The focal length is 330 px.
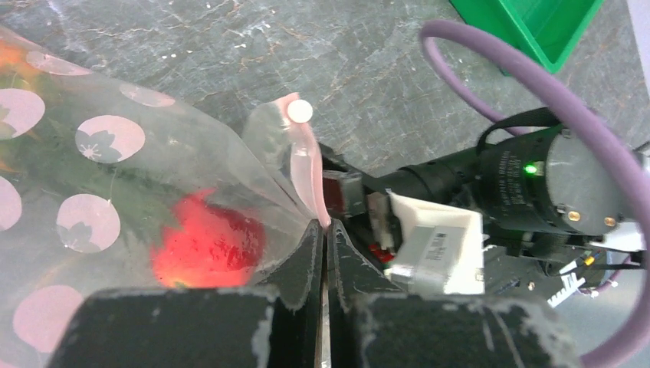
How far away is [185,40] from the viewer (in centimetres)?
28.1

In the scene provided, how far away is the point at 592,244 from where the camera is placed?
21.2cm

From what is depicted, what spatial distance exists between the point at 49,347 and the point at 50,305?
3.1 cm

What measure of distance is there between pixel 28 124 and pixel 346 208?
0.827 ft

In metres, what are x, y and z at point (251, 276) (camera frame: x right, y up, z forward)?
(-0.065, -0.075, 0.272)

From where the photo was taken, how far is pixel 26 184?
0.25 metres

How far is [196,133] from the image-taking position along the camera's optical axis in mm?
284

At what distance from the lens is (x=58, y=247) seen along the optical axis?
25.3 centimetres

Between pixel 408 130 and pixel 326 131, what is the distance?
9.8cm

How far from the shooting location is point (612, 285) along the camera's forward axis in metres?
0.50

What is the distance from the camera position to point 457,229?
0.464 ft

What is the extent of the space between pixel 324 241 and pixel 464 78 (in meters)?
0.36

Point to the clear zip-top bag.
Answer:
[116, 176]

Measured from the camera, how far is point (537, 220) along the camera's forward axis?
0.17 m

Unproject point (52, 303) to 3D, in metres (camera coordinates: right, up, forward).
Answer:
(-0.211, -0.090, 0.250)

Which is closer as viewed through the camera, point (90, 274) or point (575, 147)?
point (575, 147)

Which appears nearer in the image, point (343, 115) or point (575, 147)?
point (575, 147)

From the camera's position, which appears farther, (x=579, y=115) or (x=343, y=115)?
(x=343, y=115)
